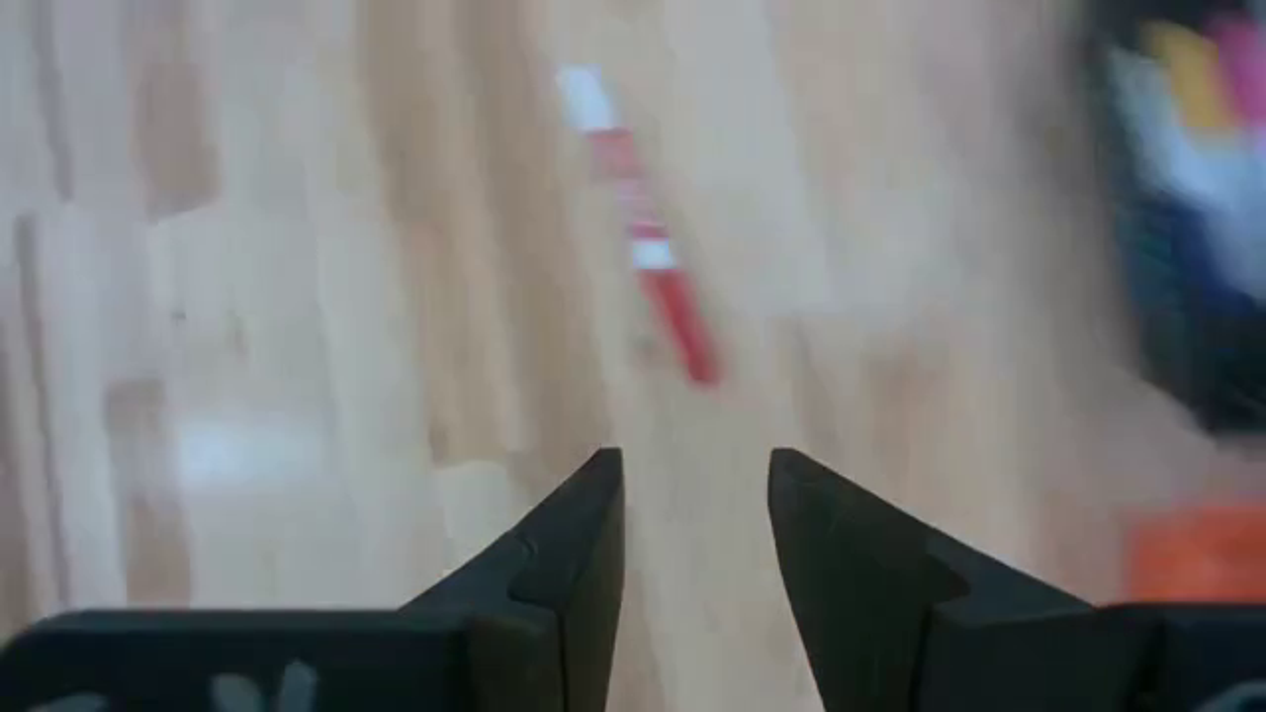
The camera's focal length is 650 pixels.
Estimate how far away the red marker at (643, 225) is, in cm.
26.8
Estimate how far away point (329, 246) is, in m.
0.294
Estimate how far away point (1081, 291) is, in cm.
21.7
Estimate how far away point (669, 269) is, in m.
0.253
